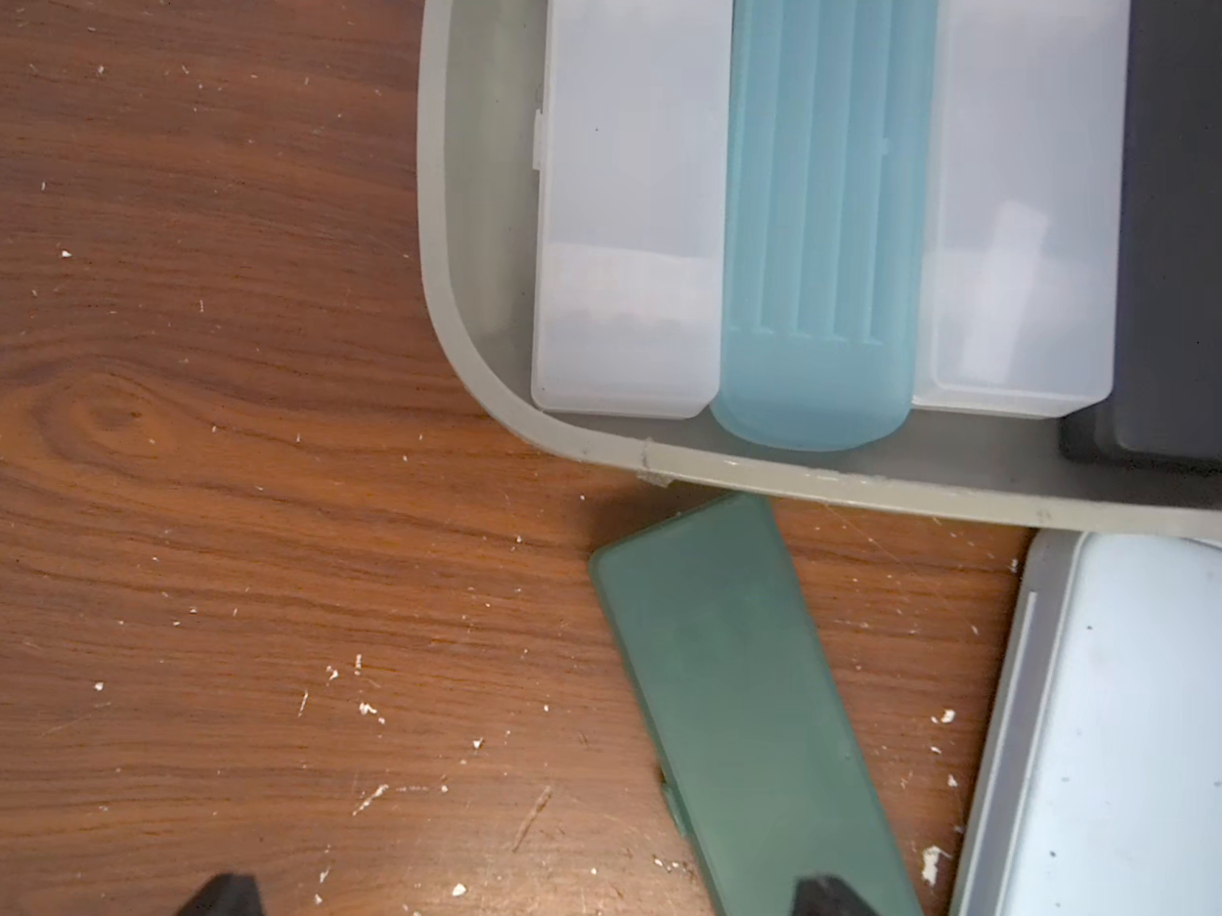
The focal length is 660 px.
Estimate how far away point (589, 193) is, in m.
0.241
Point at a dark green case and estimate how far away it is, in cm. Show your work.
Pixel: (775, 806)
Opposite edges: (673, 811), (856, 742)
Apparent size = sqrt((856 - 673)^2 + (811 - 742)^2) = 196 px
True size ≈ 7.1 cm
Depth = focal length * true size / apparent size = 660 * 7.1 / 196 = 23.9 cm
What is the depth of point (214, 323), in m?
0.263
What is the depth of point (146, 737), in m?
0.255
